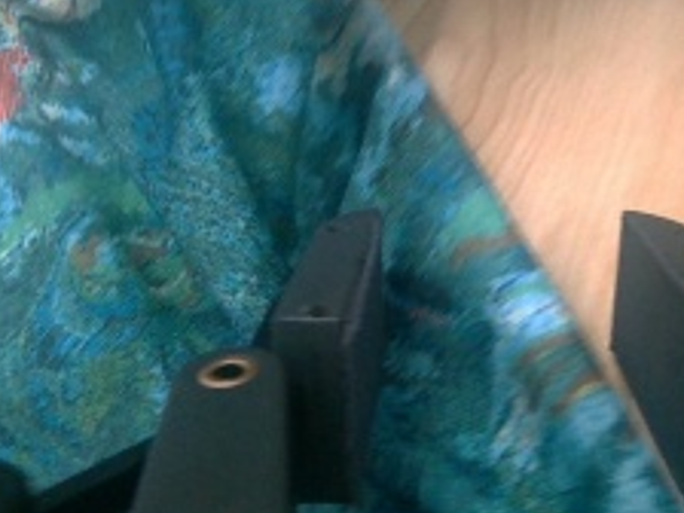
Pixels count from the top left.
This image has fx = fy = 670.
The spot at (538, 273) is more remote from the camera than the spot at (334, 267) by 0.027 m.
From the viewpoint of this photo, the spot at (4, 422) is 0.116 m away.
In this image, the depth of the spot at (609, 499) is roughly 0.091 m.
